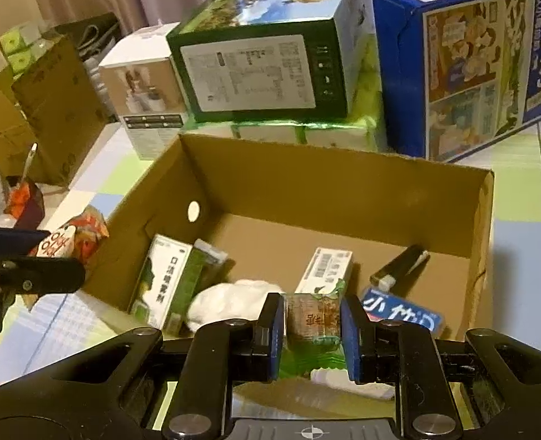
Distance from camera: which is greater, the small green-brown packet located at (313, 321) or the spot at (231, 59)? spot at (231, 59)
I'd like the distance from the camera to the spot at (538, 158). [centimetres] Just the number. 48.4
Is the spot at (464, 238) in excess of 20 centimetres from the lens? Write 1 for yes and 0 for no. 1
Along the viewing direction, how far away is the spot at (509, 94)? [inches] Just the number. 18.5
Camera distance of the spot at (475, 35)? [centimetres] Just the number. 39.6
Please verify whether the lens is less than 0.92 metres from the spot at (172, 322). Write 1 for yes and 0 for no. 1
